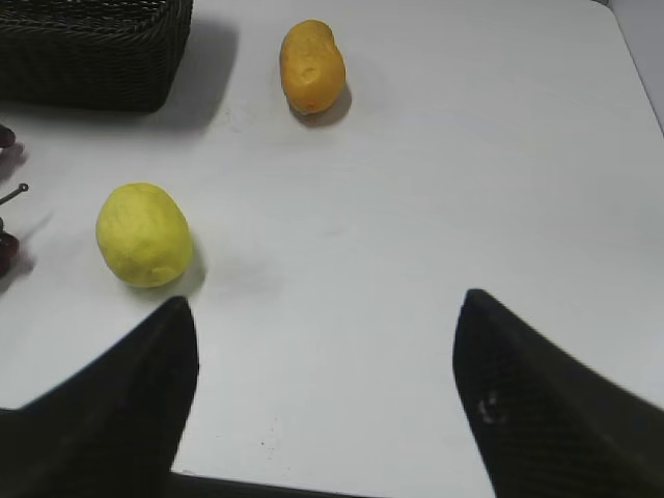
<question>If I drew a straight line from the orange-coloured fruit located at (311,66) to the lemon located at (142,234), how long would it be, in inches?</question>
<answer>8.6 inches</answer>
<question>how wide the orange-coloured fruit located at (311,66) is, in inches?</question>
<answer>2.3 inches</answer>
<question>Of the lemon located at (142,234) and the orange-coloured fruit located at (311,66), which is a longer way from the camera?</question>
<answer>the orange-coloured fruit</answer>
